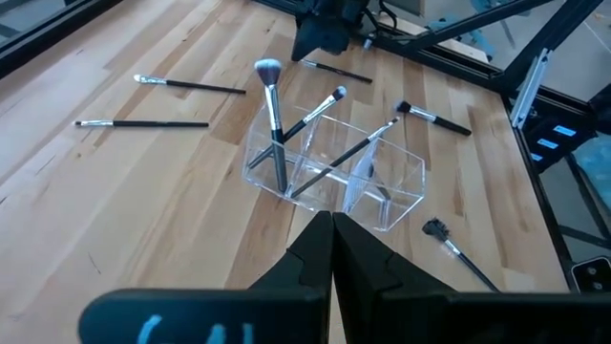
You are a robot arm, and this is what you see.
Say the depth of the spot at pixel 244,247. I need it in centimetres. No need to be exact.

It's roughly 31 cm from the lens.

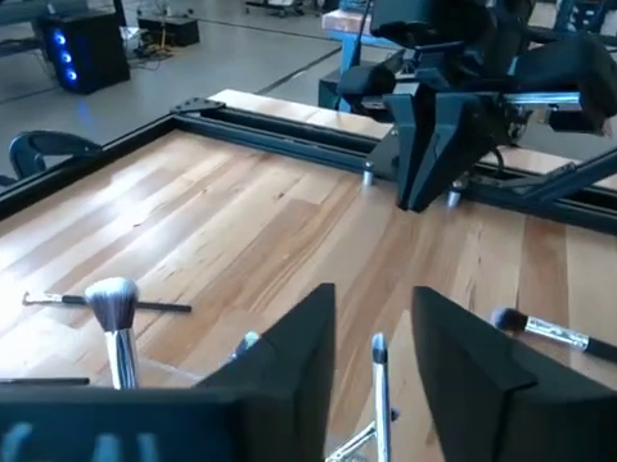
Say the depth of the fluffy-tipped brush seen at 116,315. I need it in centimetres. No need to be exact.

It's roughly 21 cm from the lens.

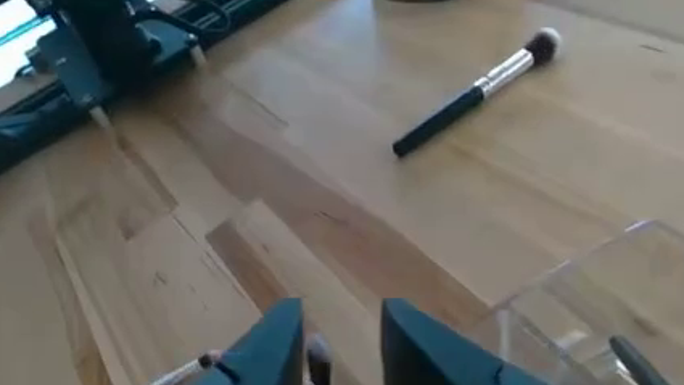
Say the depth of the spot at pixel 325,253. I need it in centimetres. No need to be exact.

It's roughly 30 cm from the lens.

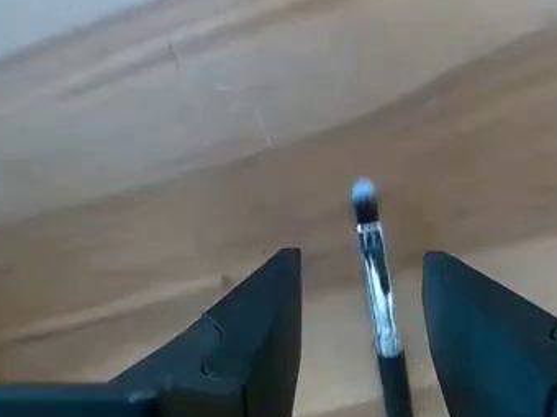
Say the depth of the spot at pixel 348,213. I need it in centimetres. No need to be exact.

It's roughly 11 cm from the lens.

